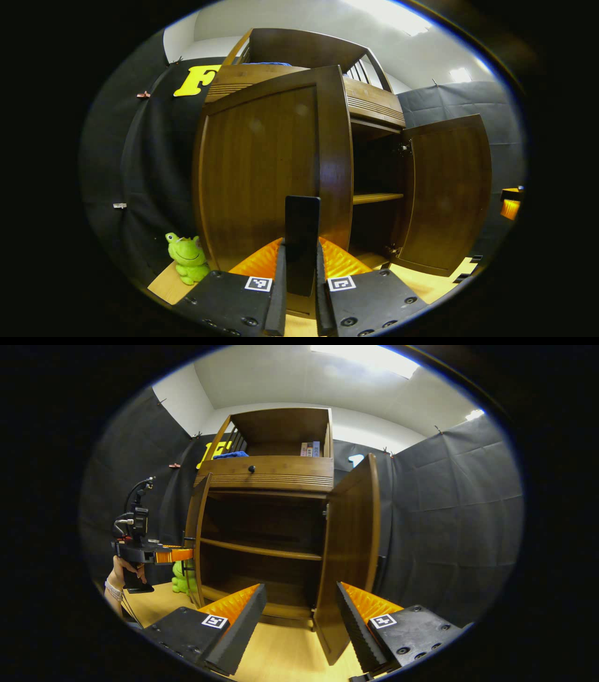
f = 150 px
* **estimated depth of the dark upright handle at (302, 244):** 4 inches
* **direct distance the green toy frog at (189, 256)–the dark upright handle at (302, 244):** 17 inches
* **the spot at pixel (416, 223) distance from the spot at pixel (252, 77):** 24 inches
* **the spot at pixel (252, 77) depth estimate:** 11 inches
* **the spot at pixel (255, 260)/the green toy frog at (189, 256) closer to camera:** The spot at pixel (255, 260)
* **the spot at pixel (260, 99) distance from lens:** 7 inches
